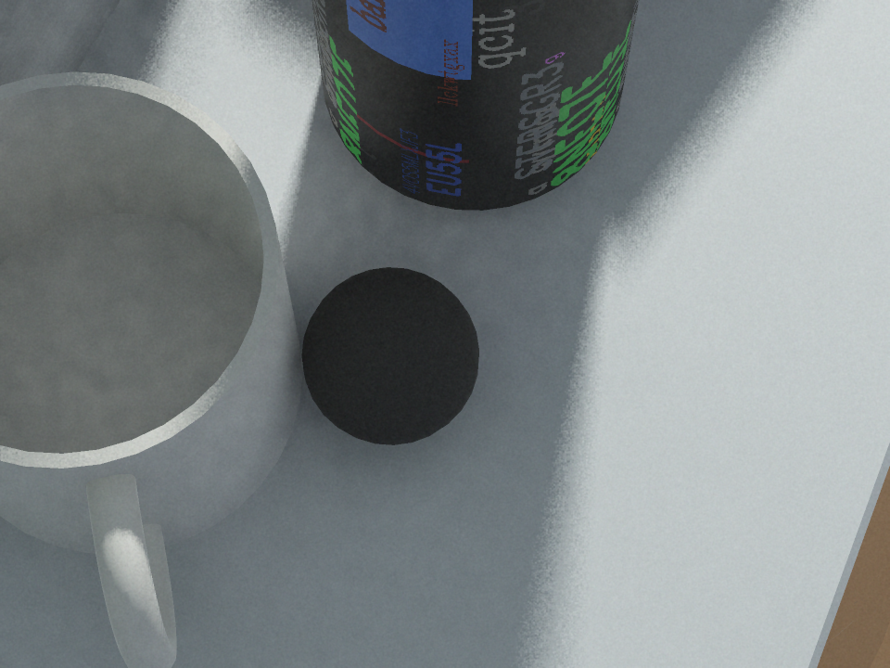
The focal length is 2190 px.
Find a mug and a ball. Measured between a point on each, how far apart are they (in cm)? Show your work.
Mug: pixel (134, 333), depth: about 51.0 cm
Ball: pixel (390, 355), depth: about 47.2 cm
Offset in the image plane: about 6.1 cm
Depth offset = 51.0 - 47.2 = 3.8 cm
Distance = sqrt(offset in the image plane^2 + depth offset^2) = sqrt(6.1^2 + 3.8^2) = 7.2 cm
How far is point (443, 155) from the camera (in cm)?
48.9
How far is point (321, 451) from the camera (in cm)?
50.6
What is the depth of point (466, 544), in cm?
49.9
